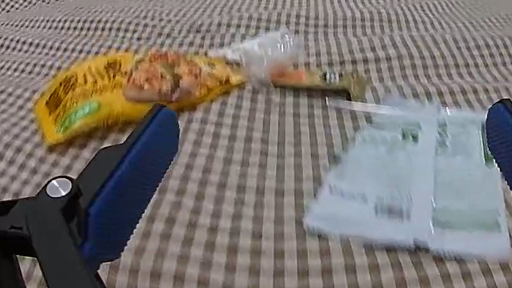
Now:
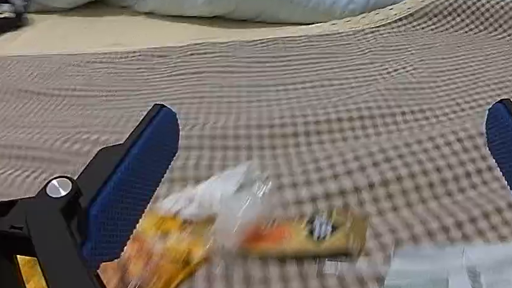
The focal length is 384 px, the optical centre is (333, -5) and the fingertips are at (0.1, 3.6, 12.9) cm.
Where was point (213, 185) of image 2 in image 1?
[252, 42]
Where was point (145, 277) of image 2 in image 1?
[192, 84]
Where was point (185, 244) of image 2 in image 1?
[227, 72]
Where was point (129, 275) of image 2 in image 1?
[181, 82]
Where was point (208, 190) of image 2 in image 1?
[248, 45]
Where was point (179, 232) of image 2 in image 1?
[223, 66]
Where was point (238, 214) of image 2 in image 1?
[271, 55]
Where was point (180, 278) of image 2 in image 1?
[219, 91]
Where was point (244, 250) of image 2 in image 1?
[271, 81]
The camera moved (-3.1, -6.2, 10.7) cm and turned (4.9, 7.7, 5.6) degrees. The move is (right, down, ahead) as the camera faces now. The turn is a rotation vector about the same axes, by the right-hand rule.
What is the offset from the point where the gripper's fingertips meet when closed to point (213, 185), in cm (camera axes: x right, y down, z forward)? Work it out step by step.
Match in image 1: (252, 42)
Lens distortion: too large to triangulate
Depth by eye ≈ 26.8 cm
Right of the camera ≈ -9.6 cm
Down from the camera ≈ 15.1 cm
From the fingertips = (right, down, depth) − fingertips = (-9.6, 15.1, 26.8) − (0.1, 3.6, 12.9) = (-9.7, 11.5, 13.9) cm
Between the fingers? no
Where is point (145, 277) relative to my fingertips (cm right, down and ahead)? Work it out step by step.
Match in image 1: (192, 84)
Lens distortion: too large to triangulate
Depth by eye ≈ 17.1 cm
Right of the camera ≈ -11.8 cm
Down from the camera ≈ 17.8 cm
From the fingertips = (right, down, depth) − fingertips = (-11.8, 17.8, 17.1) − (0.1, 3.6, 12.9) = (-11.9, 14.2, 4.2) cm
Between the fingers? no
